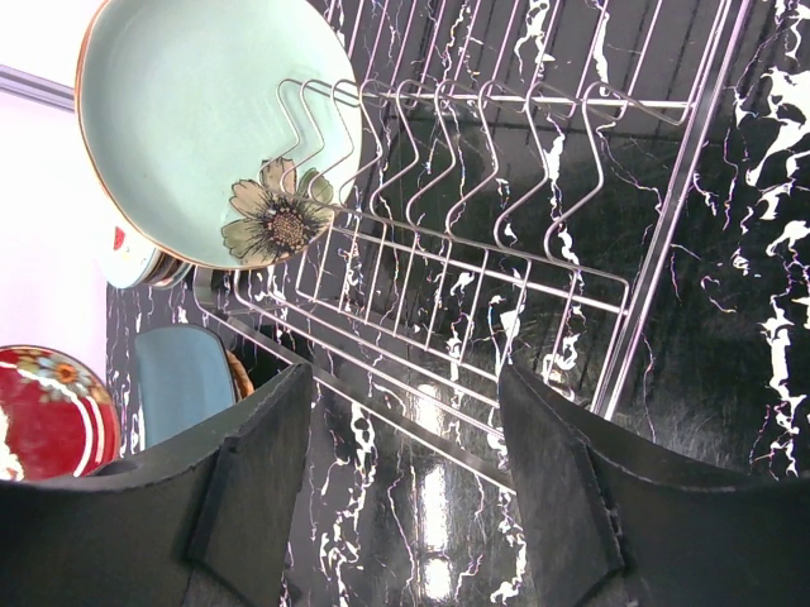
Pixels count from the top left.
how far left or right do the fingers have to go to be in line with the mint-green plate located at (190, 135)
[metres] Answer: For the mint-green plate located at (190, 135): 0.143 m left.
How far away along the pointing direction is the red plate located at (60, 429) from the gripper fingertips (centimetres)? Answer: Still 10.8 cm.
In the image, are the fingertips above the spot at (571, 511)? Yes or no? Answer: Yes.
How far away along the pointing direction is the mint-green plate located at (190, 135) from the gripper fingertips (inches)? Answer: About 8.5 in along the axis.
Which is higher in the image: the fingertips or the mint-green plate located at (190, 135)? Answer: In the image, the mint-green plate located at (190, 135) appears higher than the fingertips.
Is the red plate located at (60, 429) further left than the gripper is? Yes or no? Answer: Yes.
